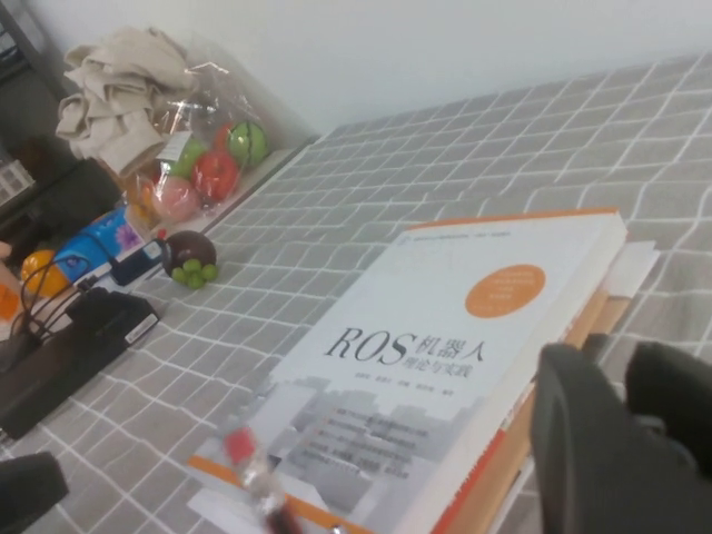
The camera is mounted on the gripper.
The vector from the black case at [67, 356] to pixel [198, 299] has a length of 15 centimeters.
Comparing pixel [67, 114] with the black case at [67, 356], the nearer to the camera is the black case at [67, 356].
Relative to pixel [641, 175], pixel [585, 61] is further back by 21 centimeters.
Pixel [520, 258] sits 43 centimeters from the camera.
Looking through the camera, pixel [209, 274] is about 79 centimeters away.
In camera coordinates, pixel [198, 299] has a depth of 77 centimeters.
